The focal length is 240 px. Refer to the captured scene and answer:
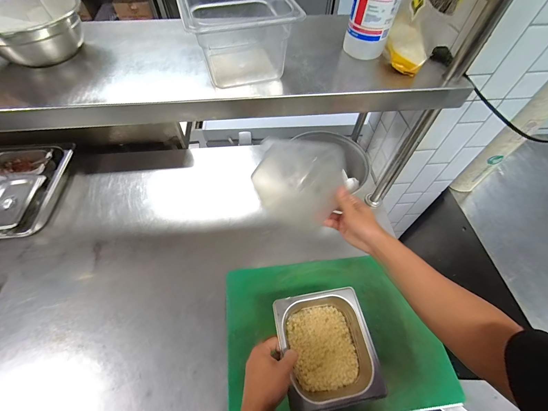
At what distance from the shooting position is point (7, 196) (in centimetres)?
64.5

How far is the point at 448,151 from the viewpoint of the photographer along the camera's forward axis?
57.9 cm

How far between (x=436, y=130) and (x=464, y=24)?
0.183 m

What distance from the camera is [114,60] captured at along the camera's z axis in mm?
437

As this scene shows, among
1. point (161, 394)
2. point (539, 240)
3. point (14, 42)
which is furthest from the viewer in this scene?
point (539, 240)

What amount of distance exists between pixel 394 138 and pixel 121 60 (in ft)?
2.086

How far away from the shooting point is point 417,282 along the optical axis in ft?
1.315

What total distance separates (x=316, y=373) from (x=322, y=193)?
32.7 centimetres

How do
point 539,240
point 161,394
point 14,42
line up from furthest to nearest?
1. point 539,240
2. point 161,394
3. point 14,42

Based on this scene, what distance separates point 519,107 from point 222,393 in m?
0.810

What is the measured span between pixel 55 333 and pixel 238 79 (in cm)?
65.4

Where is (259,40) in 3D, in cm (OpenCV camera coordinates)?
(-2.8, -30.4, 45.0)

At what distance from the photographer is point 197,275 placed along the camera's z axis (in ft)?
1.944

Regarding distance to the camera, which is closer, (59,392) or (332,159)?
(332,159)

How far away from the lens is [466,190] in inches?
26.98

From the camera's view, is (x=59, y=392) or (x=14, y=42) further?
(x=59, y=392)

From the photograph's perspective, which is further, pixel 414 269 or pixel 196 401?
pixel 196 401

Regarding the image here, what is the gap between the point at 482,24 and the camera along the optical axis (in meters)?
0.339

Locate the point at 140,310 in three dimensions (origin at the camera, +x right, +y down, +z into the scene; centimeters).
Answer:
(-30.3, 23.9, 55.4)

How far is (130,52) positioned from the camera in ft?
1.473

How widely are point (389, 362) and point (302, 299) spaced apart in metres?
0.234

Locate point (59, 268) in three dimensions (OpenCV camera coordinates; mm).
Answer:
(-535, 158, 609)

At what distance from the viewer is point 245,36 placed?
17.83 inches
